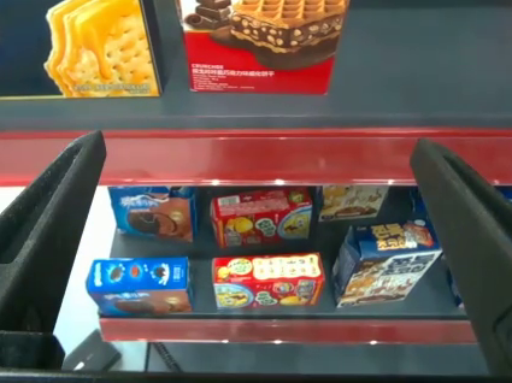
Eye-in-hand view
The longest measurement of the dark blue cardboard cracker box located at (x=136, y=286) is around 12.5 cm.
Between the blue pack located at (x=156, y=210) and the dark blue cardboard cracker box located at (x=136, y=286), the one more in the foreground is the dark blue cardboard cracker box.
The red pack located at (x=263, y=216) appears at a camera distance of 53.9 cm.
